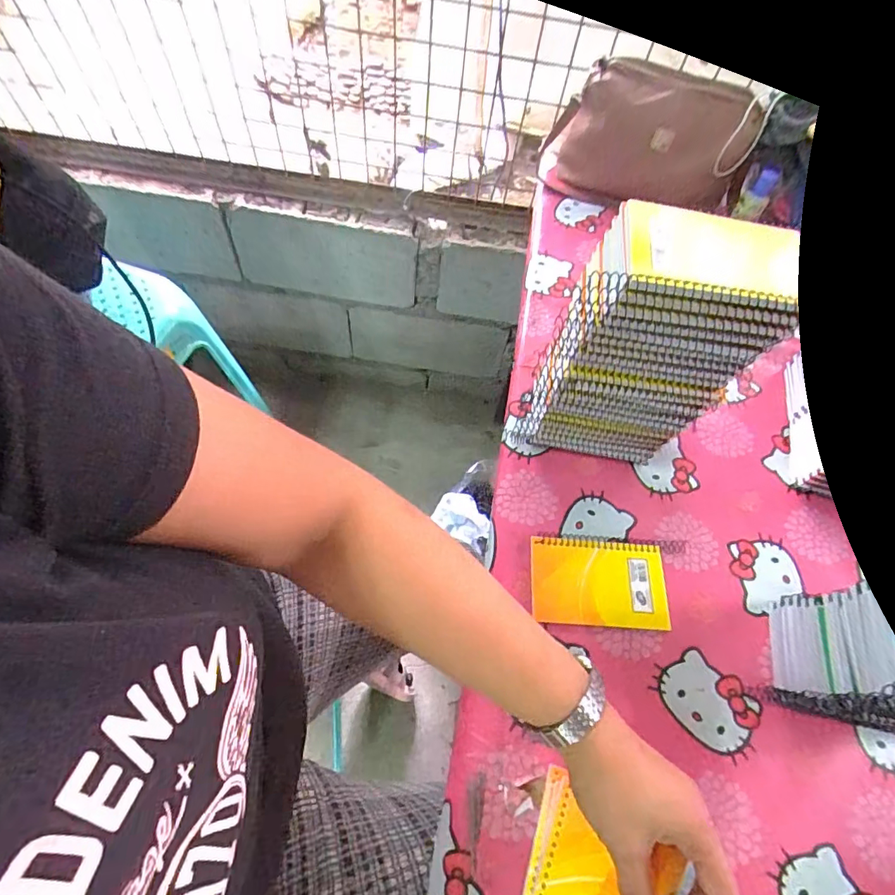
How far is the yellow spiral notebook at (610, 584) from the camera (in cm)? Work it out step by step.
Edge pixels: (530, 579), (666, 588)
Actual size ~ 13.4 cm
Apparent size = sqrt((666 - 530)**2 + (588 - 579)**2) = 136 px
Focal length ~ 490 px
Distance = focal length * actual size / apparent size = 490 * 13.4 / 136 = 48.3 cm
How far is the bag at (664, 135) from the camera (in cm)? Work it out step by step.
Edge pixels: (560, 116), (743, 164)
Actual size ~ 27.9 cm
Apparent size = sqrt((743 - 560)**2 + (164 - 116)**2) = 189 px
Distance = focal length * actual size / apparent size = 490 * 27.9 / 189 = 72.3 cm
